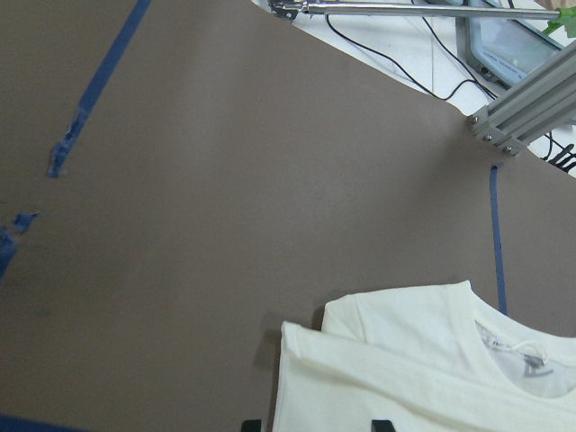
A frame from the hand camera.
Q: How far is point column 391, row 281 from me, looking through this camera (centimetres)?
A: 35.5
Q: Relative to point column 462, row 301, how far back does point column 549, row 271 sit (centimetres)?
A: 7.5
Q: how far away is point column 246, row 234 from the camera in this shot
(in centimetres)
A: 31.4
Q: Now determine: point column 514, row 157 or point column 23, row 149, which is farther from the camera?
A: point column 514, row 157
